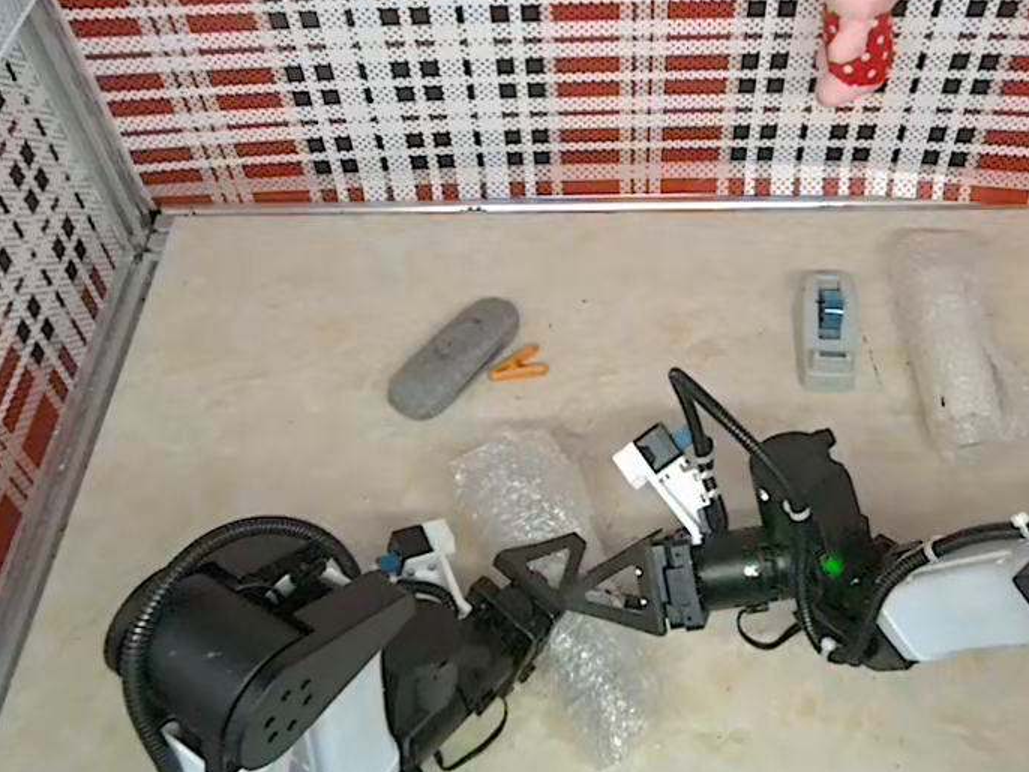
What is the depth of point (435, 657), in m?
0.718
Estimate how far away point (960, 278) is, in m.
1.091
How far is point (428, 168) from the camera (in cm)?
126.5
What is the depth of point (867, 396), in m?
1.076
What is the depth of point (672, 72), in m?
1.158
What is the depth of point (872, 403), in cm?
107.7
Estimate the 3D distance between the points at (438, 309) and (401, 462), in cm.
18.9
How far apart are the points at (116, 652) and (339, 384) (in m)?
0.589
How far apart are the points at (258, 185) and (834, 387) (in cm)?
69.1
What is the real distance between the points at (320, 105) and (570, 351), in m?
0.383
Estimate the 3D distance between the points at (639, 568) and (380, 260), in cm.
56.8
